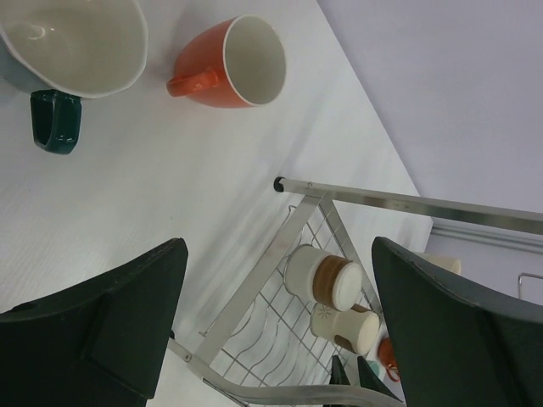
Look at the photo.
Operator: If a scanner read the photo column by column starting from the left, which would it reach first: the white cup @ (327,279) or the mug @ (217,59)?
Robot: the mug
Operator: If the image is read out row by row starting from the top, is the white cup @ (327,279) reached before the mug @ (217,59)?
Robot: no
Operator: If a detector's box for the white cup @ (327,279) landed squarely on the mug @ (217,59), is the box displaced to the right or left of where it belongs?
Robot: left
